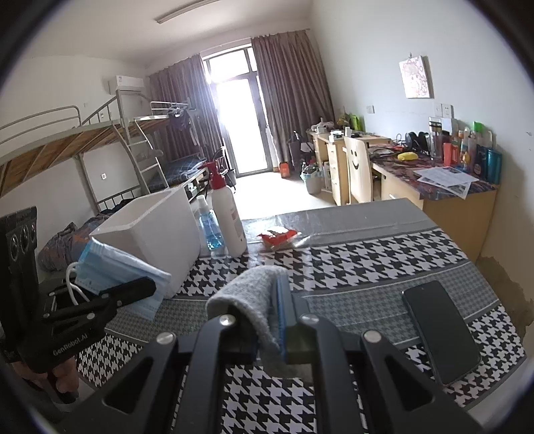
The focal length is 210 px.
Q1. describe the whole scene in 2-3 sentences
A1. Black gripper parts are in the foreground, over a table with a houndstooth-patterned cover holding bottles, a red packet, a light grey cloth and a flat dark rectangular object. A blue face mask is by the gripper on the left. Behind the table are a bunk bed, a bright window with dark curtains, and cluttered desks along the right wall.

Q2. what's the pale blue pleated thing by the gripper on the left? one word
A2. mask

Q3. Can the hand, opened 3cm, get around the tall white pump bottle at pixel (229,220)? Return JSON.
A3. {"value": false}

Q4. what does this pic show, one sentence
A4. A gripper's view of a table with a black-and-white patterned cover and a few household items on it, in a room with a bunk bed and desks.

